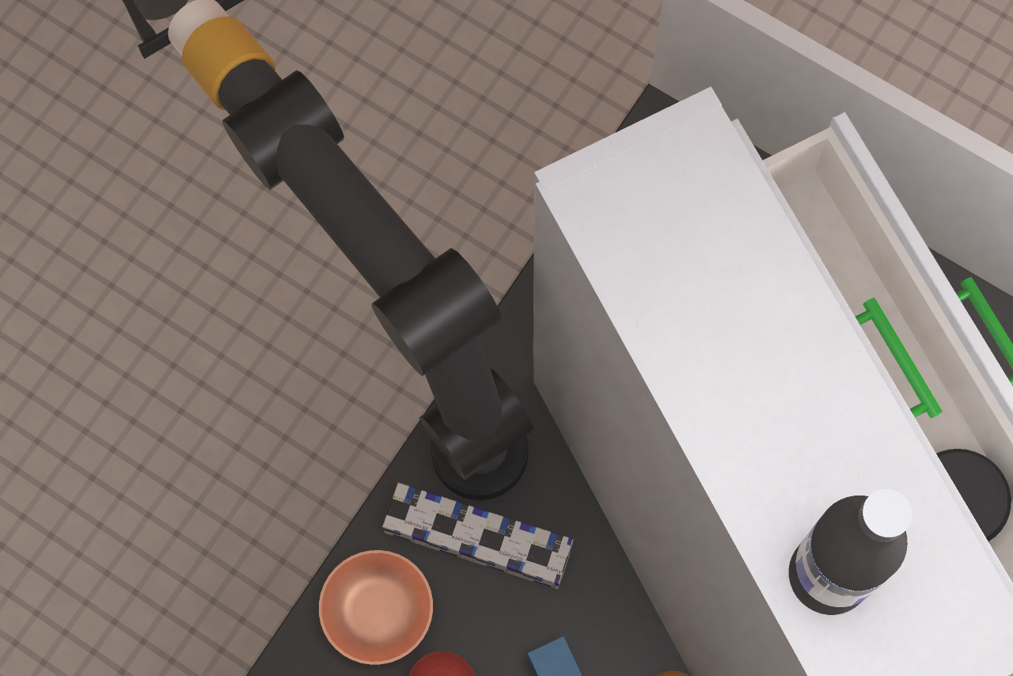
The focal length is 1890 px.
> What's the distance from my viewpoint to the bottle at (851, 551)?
Close to 1.21 m.
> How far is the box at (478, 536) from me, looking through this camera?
It's about 1.95 m away.
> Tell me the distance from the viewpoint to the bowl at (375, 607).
Looks like 1.96 m.
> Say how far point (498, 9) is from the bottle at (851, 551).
Roughly 1.86 m.
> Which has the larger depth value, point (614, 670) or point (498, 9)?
Point (498, 9) is the farther one.
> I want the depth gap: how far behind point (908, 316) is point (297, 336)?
About 1.14 m further away.
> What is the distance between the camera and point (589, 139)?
Somewhere near 2.87 m.
